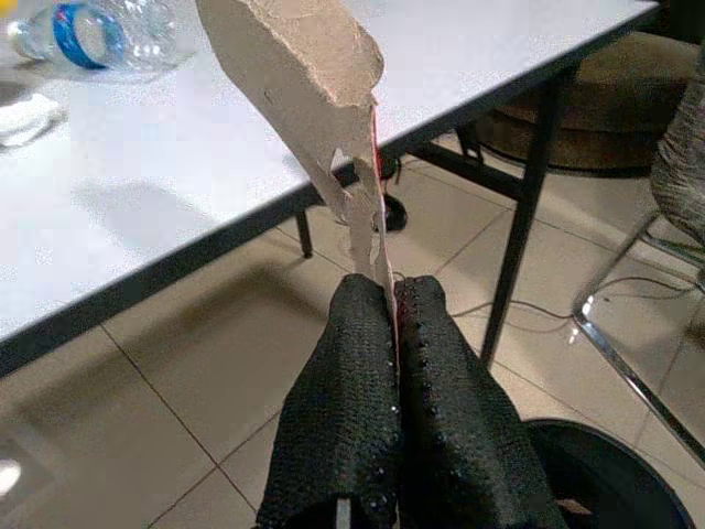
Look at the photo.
**Question:** How far is the torn cardboard scrap located at (297, 77) from me, looking through this camera in centimetres? Tell me briefly.
**Answer:** Roughly 10.9 centimeters from the viewpoint.

**Question:** Please tell me whether point (407, 289) or point (399, 143) is farther from the camera. Answer in a sentence.
**Answer:** It's point (399, 143).

**Question:** Which is closer to the camera if you compare point (150, 182) and point (83, 45)? Tell me briefly.
**Answer:** Point (150, 182), it seems.

